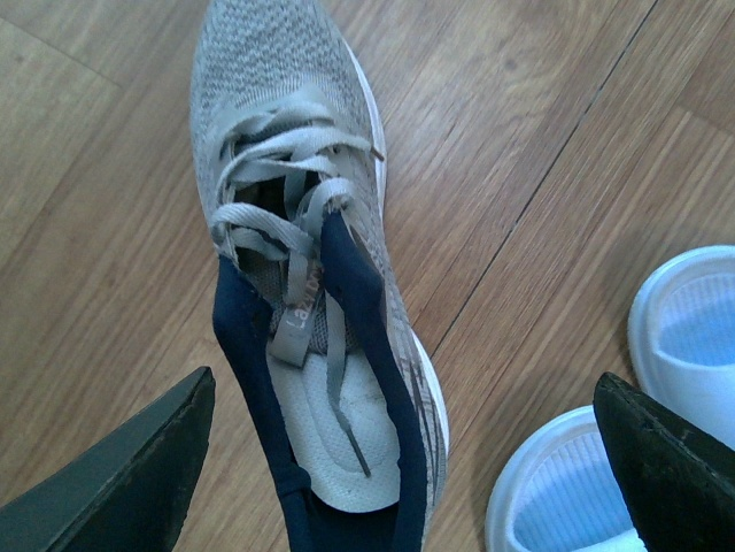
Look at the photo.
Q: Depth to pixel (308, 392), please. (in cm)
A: 20.0cm.
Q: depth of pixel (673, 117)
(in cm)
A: 24.5cm.
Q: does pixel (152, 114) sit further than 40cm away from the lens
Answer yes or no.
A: No.
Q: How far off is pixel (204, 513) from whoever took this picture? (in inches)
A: 9.5in.
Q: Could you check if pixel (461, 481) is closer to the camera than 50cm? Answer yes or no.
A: Yes.
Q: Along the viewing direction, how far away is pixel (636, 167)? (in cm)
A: 24.4cm.
